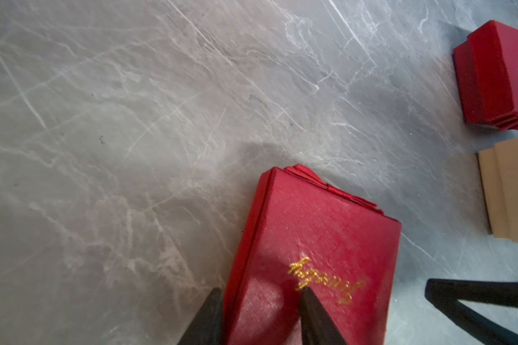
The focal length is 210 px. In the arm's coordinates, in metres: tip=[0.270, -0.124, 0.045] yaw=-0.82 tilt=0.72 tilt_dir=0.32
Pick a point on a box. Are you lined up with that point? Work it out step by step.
Box: pixel (319, 243)
Going straight down, the gripper lands at: (263, 298)
Error right in the image ≈ 0.028 m
Error up in the image ≈ 0.023 m
Image right, in the arm's axes = (cos(yaw), sin(yaw)) = (cos(-0.82), sin(-0.82)) = (0.682, -0.731)
Image up, in the arm's axes = (-sin(yaw), cos(yaw)) = (0.731, 0.682)
Move = error right × image right + error up × image up = 0.028 × (0.682, -0.731) + 0.023 × (0.731, 0.682) = (0.036, -0.005) m
Target = tip + move = (0.270, -0.124) + (0.036, -0.005) = (0.306, -0.129) m
Length of the move = √(0.036² + (-0.005)²) = 0.036 m
Lined up (within 0.02 m)? 0.036 ≥ 0.02, so no
